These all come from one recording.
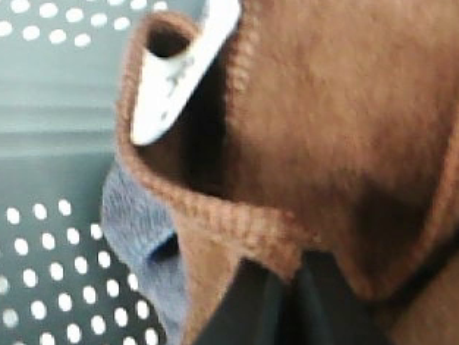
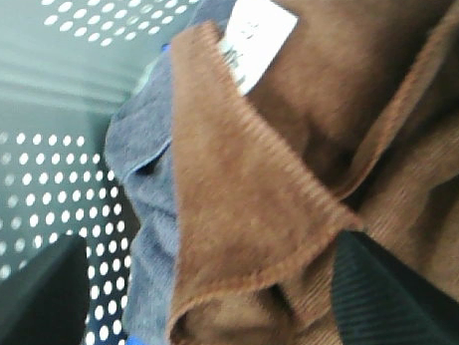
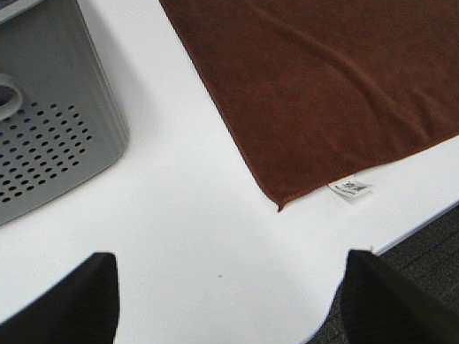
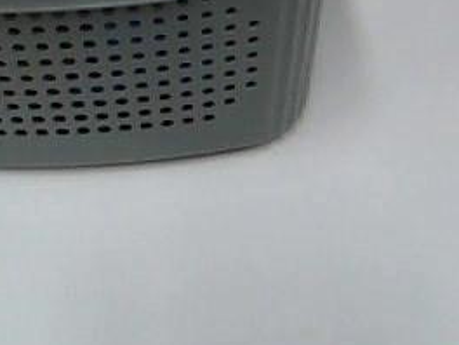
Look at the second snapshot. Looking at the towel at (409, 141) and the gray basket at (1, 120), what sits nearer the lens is the towel.
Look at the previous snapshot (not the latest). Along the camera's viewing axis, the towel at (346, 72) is 0.460 m out.
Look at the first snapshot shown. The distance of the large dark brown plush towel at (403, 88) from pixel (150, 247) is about 0.111 m.
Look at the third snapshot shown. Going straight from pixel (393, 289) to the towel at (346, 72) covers 0.398 m.
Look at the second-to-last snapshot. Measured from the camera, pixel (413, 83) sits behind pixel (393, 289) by 0.352 m.
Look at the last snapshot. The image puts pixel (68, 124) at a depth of 0.409 m.
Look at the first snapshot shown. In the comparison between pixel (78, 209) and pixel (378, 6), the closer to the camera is pixel (378, 6).
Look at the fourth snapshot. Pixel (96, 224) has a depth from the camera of 0.428 m.
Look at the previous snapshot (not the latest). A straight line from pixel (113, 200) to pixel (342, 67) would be 0.272 m long.
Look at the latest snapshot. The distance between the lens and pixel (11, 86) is 0.383 m.
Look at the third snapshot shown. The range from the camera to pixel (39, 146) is 0.341 m.
